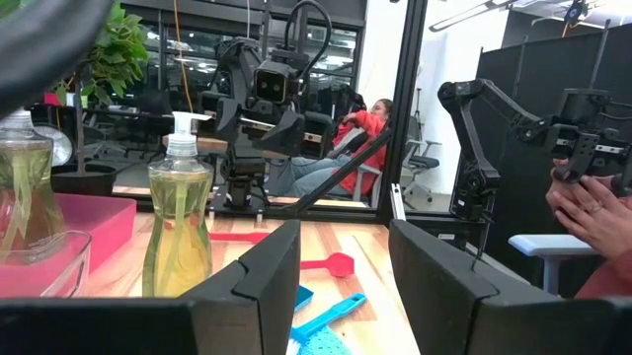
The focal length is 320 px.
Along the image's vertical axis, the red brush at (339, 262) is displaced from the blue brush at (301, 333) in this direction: up.
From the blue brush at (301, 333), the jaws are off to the right as seen in the photo.
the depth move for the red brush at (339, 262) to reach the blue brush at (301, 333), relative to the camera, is closer
